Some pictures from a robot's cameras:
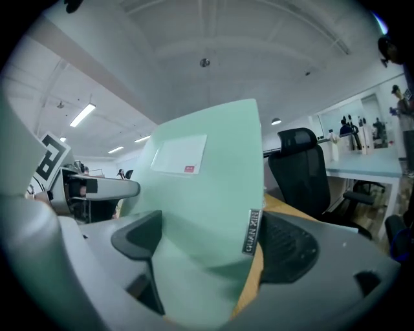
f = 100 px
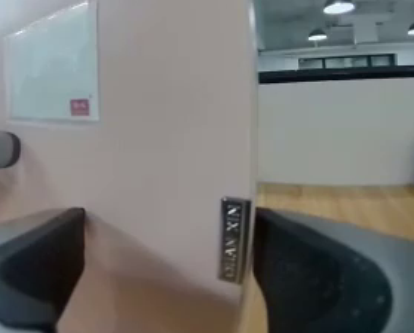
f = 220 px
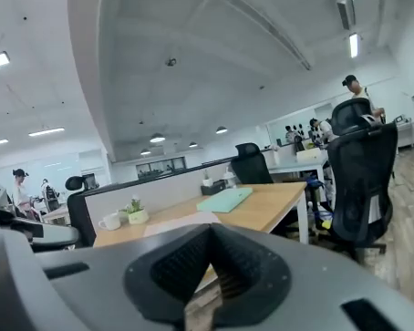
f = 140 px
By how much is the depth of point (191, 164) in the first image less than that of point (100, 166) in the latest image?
429.9 cm
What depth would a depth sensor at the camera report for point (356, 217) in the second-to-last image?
approx. 38.4 cm
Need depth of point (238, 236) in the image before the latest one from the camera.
approx. 7.5 cm
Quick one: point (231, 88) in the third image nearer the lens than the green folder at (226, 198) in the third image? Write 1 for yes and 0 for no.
0
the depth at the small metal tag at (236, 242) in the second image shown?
approx. 7.5 cm
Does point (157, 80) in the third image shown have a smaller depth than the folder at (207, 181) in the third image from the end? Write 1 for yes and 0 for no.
0
